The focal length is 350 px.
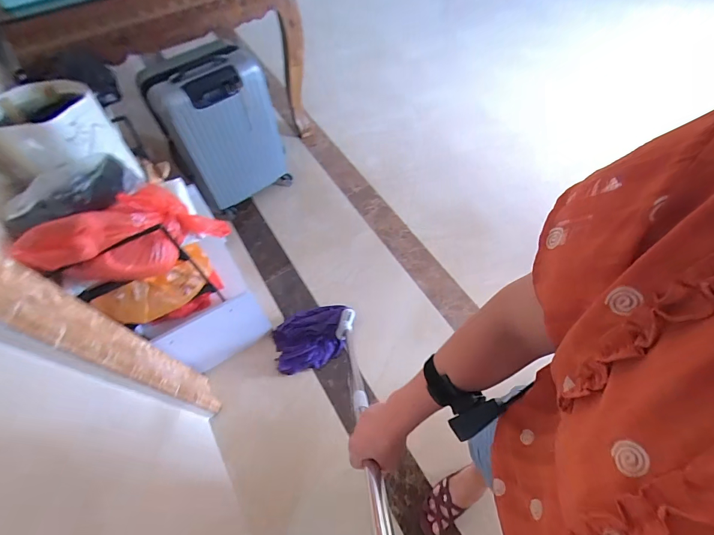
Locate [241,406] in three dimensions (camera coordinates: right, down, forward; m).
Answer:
(-0.434, 0.524, 1.332)

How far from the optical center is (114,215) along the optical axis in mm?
735

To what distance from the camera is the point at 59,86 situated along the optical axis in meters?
0.83

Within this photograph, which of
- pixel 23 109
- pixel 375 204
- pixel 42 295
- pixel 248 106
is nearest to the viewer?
pixel 42 295

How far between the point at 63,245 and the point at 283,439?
3.238 feet

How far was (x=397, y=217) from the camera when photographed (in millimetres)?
1789

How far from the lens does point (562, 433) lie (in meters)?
0.24

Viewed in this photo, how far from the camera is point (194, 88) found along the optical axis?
127.1 cm

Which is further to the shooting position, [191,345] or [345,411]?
[345,411]

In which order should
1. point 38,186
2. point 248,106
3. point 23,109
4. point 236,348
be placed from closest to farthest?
point 38,186
point 23,109
point 236,348
point 248,106

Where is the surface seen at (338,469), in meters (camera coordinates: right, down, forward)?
(-0.066, 0.725, 1.273)

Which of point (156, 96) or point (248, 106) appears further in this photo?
point (248, 106)

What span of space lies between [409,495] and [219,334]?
2.698 ft

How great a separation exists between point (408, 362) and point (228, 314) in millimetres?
690

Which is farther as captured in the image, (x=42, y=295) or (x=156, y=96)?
(x=156, y=96)

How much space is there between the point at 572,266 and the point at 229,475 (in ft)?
4.23

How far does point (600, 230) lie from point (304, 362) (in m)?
1.25

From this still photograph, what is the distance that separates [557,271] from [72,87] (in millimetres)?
1092

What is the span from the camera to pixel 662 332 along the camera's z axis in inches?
7.03

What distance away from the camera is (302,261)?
1646 millimetres

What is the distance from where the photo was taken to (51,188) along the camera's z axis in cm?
75.9

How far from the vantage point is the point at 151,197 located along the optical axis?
31.14 inches

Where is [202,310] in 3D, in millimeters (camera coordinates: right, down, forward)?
(-493, 137, 1131)
